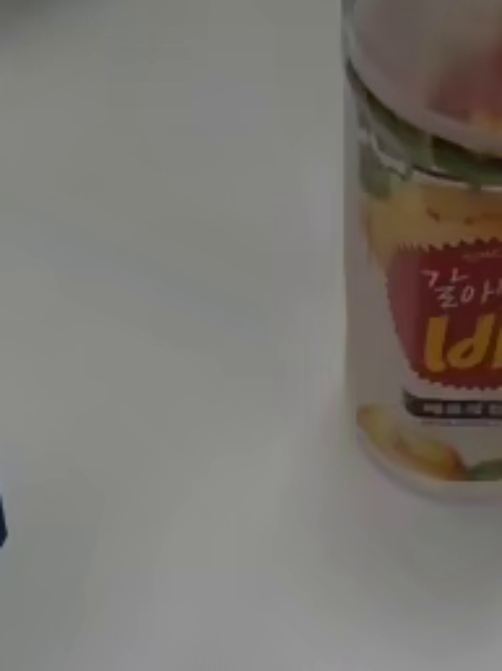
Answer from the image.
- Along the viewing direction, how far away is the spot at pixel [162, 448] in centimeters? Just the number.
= 30.4
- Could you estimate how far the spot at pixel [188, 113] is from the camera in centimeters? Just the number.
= 37.6
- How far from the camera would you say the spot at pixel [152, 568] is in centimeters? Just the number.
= 28.6
